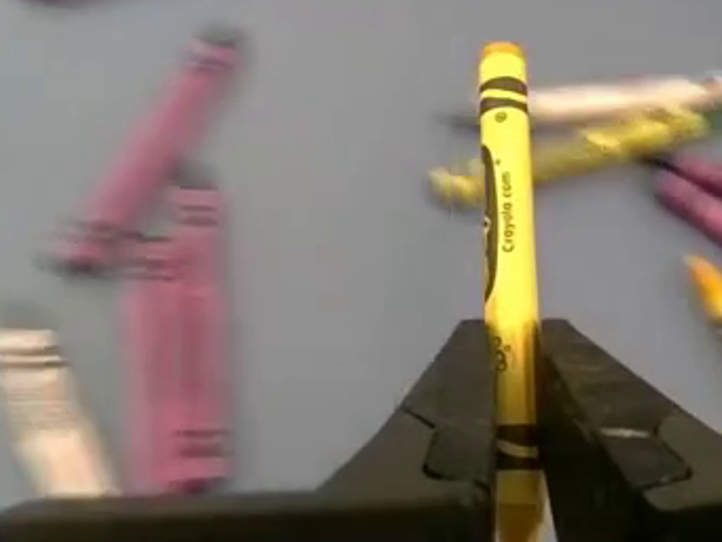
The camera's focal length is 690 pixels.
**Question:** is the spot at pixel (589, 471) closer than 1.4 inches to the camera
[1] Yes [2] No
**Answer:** 2

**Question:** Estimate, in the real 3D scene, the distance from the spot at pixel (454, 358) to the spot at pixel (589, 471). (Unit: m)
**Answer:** 0.023 metres.

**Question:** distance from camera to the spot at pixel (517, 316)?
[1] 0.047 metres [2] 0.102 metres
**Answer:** 2

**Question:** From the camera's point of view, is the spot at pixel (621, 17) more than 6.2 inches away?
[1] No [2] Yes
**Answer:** 2

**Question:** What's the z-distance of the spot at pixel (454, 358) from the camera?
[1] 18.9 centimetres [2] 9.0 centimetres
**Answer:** 2

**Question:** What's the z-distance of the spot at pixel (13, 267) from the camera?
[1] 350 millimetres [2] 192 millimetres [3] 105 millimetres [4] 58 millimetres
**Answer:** 2

